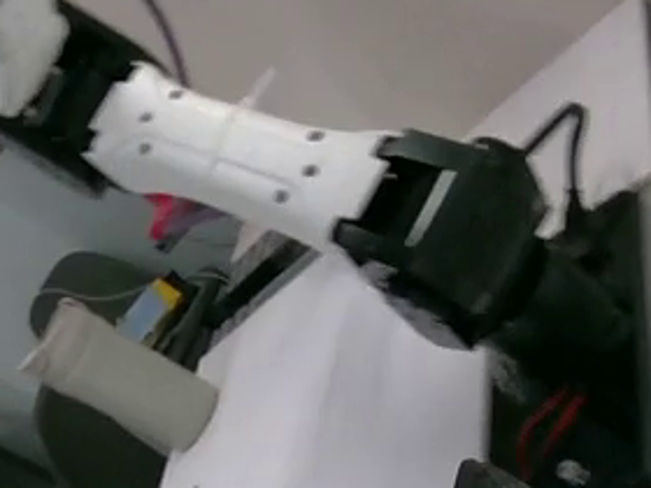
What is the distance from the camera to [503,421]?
1.727 ft

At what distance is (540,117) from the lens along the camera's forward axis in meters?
0.695

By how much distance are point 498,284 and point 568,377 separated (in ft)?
0.275

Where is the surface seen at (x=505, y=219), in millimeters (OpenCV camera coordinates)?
(80, -10, 426)

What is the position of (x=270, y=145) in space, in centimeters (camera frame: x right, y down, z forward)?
(-2.9, -5.0, 48.0)

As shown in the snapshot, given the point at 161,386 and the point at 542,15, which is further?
the point at 161,386

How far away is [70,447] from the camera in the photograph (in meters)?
1.865

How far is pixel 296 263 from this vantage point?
96.9cm

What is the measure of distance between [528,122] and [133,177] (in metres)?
0.321

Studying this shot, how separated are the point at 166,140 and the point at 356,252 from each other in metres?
0.141

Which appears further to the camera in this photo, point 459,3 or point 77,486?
point 77,486

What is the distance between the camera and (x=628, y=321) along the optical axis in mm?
475

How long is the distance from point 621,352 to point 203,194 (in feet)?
0.757

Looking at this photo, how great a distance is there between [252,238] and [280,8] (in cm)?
44.6

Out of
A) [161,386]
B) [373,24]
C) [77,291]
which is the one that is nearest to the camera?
[373,24]

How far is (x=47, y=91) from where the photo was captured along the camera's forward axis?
0.540 m

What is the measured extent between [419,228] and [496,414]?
16.8 centimetres

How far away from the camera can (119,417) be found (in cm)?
89.0

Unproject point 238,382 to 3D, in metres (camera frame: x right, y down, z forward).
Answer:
(-0.089, 0.141, 0.918)

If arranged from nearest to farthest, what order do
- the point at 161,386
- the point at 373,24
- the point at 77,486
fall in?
the point at 373,24 < the point at 161,386 < the point at 77,486

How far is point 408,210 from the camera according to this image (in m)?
0.433

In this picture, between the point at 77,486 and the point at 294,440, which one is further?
the point at 77,486

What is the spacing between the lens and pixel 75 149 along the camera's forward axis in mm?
538
